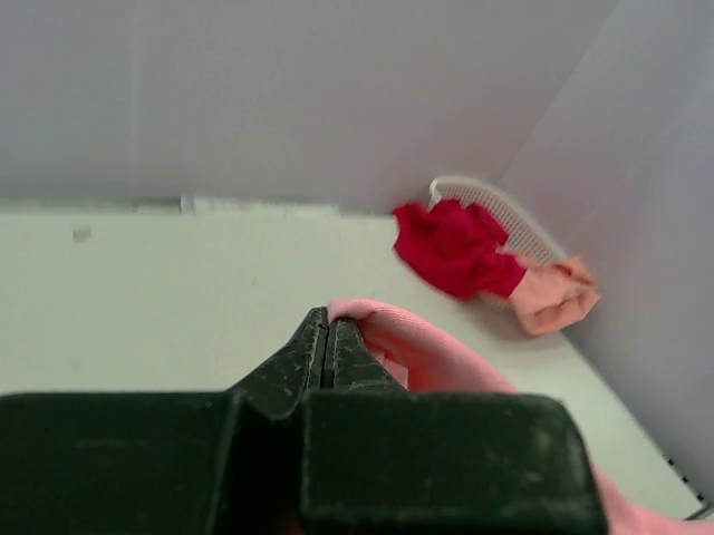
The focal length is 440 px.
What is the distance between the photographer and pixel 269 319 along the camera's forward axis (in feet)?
2.17

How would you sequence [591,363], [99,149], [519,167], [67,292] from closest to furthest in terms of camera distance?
[67,292] → [99,149] → [591,363] → [519,167]

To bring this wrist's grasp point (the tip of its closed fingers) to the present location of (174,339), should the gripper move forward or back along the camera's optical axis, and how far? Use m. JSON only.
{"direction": "forward", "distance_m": 0.436}

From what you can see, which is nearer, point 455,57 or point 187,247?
point 187,247

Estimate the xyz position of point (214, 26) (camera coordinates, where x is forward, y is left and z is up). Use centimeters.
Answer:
(61.2, 18.9, 34.7)

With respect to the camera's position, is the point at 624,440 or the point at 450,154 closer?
the point at 624,440

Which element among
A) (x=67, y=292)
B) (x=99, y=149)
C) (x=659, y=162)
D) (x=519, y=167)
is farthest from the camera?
(x=519, y=167)

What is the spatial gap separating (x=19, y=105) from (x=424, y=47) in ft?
2.05

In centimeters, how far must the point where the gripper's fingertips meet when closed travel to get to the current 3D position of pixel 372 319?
1.5

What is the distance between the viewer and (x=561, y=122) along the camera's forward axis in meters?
0.94

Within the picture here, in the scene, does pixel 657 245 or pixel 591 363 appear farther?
pixel 591 363

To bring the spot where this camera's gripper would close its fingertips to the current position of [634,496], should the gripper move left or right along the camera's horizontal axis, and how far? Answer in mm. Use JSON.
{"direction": "right", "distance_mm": 437}

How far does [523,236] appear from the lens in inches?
39.79

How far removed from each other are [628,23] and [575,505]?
3.445 feet

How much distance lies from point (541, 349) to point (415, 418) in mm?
883

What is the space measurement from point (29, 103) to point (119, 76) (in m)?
0.12

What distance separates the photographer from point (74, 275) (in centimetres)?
60.1

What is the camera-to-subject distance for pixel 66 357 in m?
0.52

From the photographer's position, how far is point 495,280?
77.7 cm

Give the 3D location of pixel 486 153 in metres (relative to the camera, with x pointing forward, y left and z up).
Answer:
(1.005, -0.319, 0.273)

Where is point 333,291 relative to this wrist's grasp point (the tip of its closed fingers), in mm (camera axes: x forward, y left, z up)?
(603, 21, -17)

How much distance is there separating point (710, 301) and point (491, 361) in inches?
14.58

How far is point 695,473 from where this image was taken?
0.75 metres

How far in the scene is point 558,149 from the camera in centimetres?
94.7

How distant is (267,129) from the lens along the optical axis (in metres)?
0.77

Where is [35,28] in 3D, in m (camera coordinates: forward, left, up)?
(0.538, 0.389, 0.302)

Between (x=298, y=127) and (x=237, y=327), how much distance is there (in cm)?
37.8
